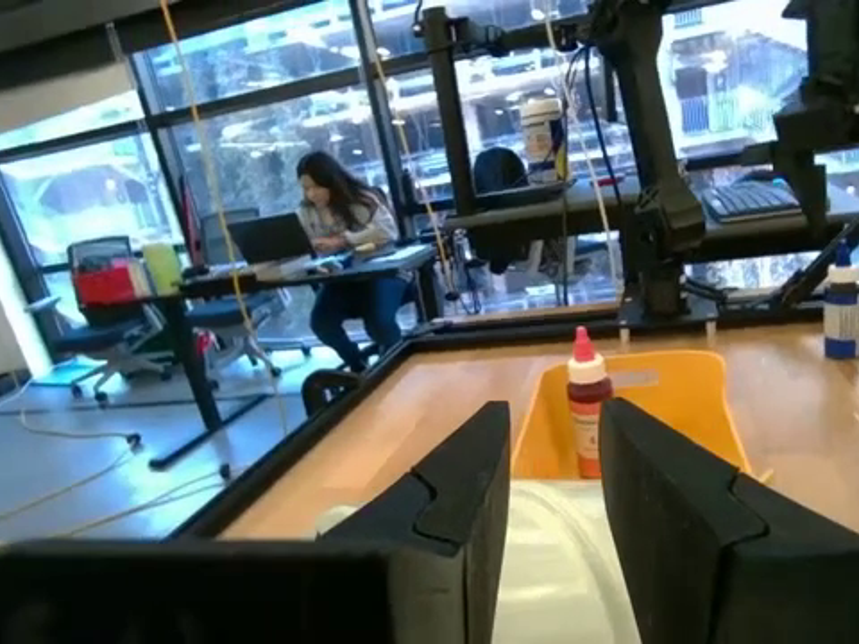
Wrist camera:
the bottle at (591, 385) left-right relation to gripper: right
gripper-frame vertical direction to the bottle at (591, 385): down
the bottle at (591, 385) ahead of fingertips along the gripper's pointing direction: 30.7 cm
